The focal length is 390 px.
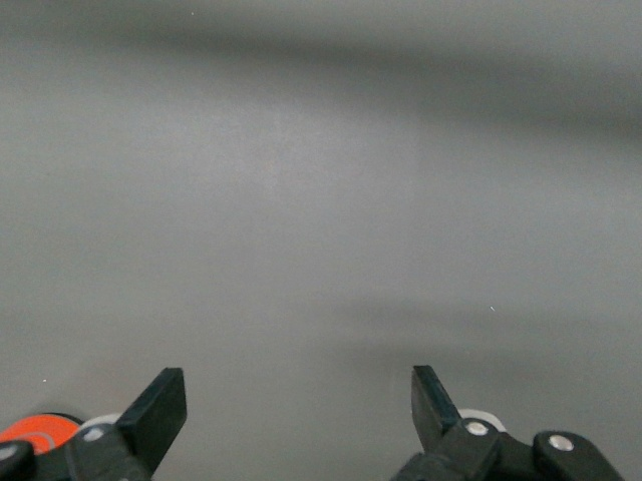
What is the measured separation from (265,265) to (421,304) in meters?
0.247

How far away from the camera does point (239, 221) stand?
59.5 centimetres

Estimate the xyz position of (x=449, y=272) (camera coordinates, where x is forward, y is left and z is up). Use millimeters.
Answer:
(588, -190, -41)

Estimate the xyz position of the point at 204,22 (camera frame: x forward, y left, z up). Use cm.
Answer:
(57.1, 17.8, 32.9)

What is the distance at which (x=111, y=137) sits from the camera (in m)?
0.593

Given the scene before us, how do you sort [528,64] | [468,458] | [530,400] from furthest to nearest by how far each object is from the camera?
[530,400]
[528,64]
[468,458]

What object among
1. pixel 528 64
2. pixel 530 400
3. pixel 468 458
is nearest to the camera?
pixel 468 458

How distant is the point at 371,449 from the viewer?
61.8 cm

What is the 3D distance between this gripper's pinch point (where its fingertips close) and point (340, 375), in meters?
0.469

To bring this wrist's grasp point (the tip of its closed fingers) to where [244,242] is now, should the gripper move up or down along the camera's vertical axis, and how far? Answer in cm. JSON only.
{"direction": "up", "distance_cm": 6.7}

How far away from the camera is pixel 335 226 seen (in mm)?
589

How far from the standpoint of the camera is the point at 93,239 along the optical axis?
60.9 centimetres

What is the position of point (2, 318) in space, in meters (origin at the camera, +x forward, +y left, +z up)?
(0.629, 0.524, -0.120)

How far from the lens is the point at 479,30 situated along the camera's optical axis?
1.816 feet

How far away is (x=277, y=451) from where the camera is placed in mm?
627

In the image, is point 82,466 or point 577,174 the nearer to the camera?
point 82,466

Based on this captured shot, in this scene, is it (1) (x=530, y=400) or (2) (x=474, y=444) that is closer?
(2) (x=474, y=444)

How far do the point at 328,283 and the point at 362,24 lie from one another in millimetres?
384

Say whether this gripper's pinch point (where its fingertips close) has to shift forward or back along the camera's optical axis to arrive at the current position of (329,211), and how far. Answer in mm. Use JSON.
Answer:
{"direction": "forward", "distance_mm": 423}

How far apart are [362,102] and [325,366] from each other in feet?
1.331

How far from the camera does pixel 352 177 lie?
22.89 inches

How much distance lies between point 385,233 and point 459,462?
0.504m

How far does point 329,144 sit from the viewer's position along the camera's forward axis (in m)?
0.579

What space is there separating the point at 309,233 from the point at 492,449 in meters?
0.504

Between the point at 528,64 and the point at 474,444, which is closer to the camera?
the point at 474,444

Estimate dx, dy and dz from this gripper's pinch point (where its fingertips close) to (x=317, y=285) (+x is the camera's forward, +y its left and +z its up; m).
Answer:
(0.434, 0.000, 0.000)

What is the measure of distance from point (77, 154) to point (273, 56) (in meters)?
0.338
